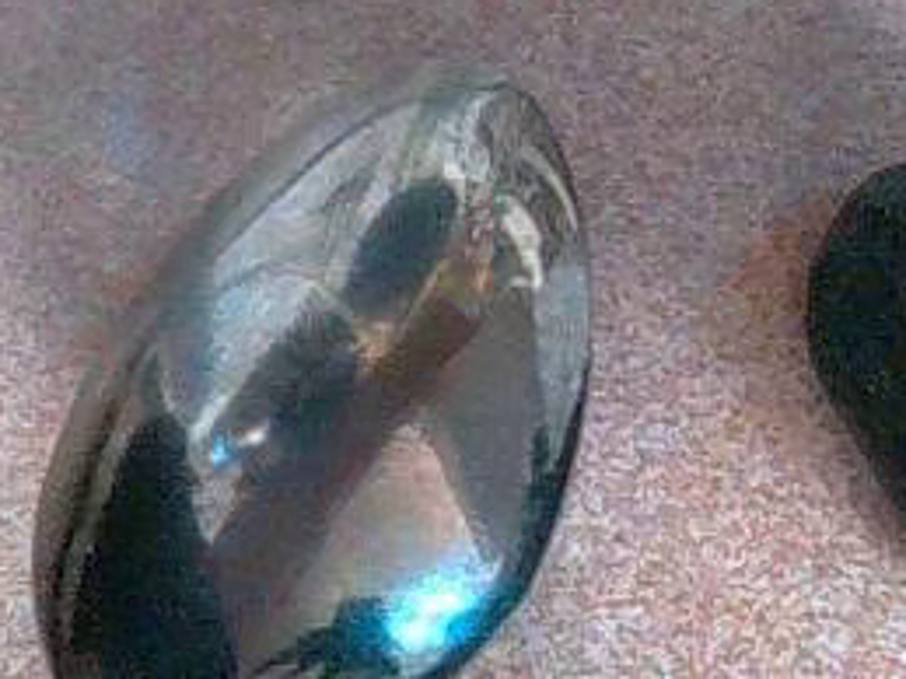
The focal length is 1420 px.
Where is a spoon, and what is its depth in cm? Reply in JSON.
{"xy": [432, 316], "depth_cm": 10.9}
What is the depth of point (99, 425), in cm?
11.4
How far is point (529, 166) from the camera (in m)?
0.118
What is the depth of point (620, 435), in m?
0.110
